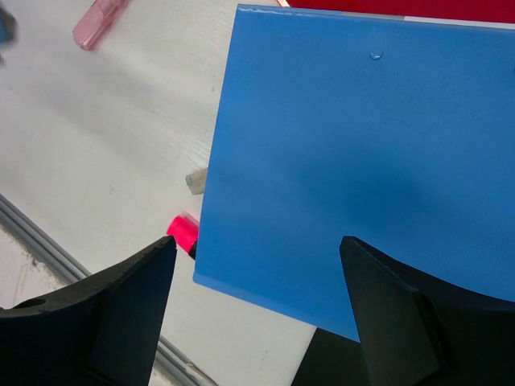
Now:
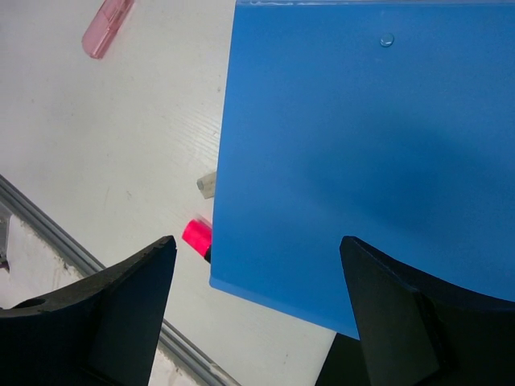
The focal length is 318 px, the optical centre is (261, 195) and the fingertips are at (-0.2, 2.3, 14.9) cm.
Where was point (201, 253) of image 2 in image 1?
[185, 249]
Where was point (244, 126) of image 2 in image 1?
[238, 126]
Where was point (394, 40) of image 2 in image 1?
[383, 54]
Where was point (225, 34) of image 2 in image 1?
[224, 36]
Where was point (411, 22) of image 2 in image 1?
[398, 40]
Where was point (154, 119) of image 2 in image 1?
[143, 114]
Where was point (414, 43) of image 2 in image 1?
[400, 58]
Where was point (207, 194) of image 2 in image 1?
[195, 190]
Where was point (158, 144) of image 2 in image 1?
[147, 139]
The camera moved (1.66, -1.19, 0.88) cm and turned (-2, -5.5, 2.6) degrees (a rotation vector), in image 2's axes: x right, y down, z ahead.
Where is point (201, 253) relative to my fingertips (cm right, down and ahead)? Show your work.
In image 1: (185, 249)
Lens distortion: small
Corrected for the turn = (185, 249) rotated by (2, 5.5, -2.6) degrees = (219, 239)
Shift in x = 219 - 201 = 18 px
Pixels from centre = 219 - 261 = -42 px
Depth = (focal length * move right - pixels from centre * move ahead) / shift = (318 * 1.66 - (-42) * 0.88) / 18 = (527.88 - (-36.96)) / 18 = 564.84 / 18 = 31.4 cm
Right of the camera = (x - centre x) * depth / focal length = (201 - 261) * 31.4 / 318 = -5.9 cm
Down from the camera = (y - centre y) * depth / focal length = (253 - 195) * 31.4 / 318 = 5.7 cm
From the fingertips = (right, down, depth) - fingertips = (-5.9, 5.7, 31.4) - (-0.2, 2.3, 14.9) = (-5.7, 3.4, 16.5) cm
Would closing now pinch that exact spot? no
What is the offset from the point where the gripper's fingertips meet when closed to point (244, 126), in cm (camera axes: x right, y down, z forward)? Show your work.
In image 1: (238, 126)
Lens distortion: small
Corrected for the turn = (238, 126) rotated by (2, 5.5, -2.6) degrees = (265, 115)
Shift in x = 265 - 244 = 21 px
Pixels from centre = 265 - 261 = 4 px
Depth = (focal length * move right - pixels from centre * move ahead) / shift = (318 * 1.66 - 4 * 0.88) / 21 = (527.88 - 3.52) / 21 = 524.36 / 21 = 25.0 cm
Right of the camera = (x - centre x) * depth / focal length = (244 - 261) * 25.0 / 318 = -1.3 cm
Down from the camera = (y - centre y) * depth / focal length = (126 - 195) * 25.0 / 318 = -5.4 cm
From the fingertips = (right, down, depth) - fingertips = (-1.3, -5.4, 25.0) - (-0.2, 2.3, 14.9) = (-1.1, -7.7, 10.1) cm
Would closing now pinch that exact spot? no
